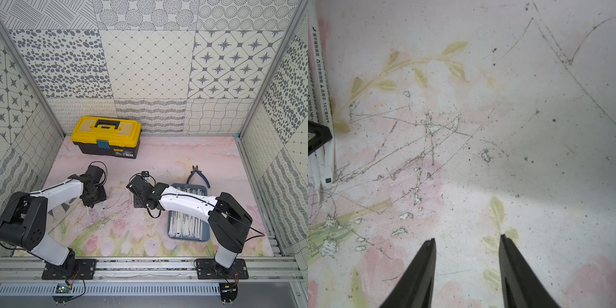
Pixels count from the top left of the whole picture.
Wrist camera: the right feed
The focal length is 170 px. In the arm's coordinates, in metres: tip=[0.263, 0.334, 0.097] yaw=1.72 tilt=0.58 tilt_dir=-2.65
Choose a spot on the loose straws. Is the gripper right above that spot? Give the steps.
Loose straws: at (319, 79)
Spot straight below the gripper: (484, 212)
Gap right in the picture ≈ -0.217 m
Gap up in the picture ≈ 0.150 m
Picture right, in the arm's axes = (cos(yaw), sin(yaw)) = (cos(1.72), sin(1.72)) = (-0.149, 0.989)
Picture up, in the arm's axes = (-sin(yaw), cos(yaw)) = (-0.989, -0.149)
Move = gap right * picture right + gap up * picture up = -0.217 * (-0.149, 0.989) + 0.150 * (-0.989, -0.149) = (-0.116, -0.237) m
Goal = tip + move = (0.263, 0.334) + (-0.116, -0.237) = (0.147, 0.097) m
Distance to move = sqrt((-0.116)^2 + (-0.237)^2) = 0.264 m
Lined up (within 0.02 m)? 0.264 >= 0.02, so no
